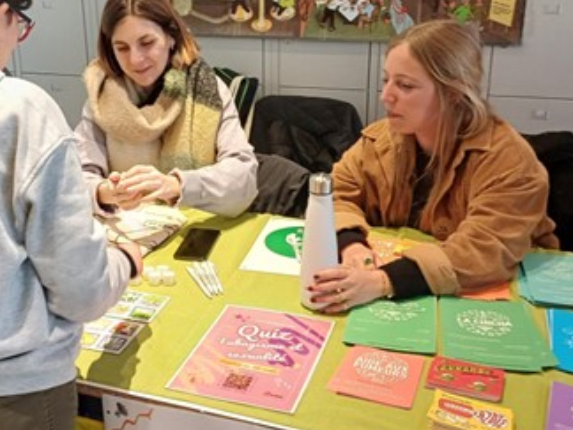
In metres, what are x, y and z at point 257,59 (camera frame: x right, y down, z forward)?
(-0.14, -0.72, 3.39)

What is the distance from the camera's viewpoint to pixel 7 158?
2.98 feet

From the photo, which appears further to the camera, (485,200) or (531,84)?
(531,84)

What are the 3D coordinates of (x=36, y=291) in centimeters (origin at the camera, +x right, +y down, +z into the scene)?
(-34, 10, 99)

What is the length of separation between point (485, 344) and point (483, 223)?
0.31 m

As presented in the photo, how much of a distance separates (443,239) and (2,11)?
1.08 meters

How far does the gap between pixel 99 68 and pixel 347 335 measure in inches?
40.4

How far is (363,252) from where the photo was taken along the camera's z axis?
153cm

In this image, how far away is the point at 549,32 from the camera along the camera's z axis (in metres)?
3.02

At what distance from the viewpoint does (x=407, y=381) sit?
1.16m

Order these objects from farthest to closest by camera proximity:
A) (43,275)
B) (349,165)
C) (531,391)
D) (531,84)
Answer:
(531,84), (349,165), (531,391), (43,275)

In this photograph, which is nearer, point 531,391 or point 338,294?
point 531,391

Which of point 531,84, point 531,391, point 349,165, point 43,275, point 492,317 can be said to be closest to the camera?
point 43,275

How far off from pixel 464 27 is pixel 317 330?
0.73 m

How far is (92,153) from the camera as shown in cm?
190

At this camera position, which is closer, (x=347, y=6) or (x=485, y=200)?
(x=485, y=200)

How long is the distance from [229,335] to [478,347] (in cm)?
41

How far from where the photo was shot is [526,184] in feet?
5.00

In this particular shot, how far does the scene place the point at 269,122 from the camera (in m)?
3.25

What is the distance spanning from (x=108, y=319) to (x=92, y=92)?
2.53ft

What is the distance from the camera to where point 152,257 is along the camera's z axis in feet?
5.17

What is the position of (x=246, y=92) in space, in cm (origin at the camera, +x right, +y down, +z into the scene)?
(-18, -55, 333)

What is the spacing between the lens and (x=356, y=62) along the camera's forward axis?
326 cm
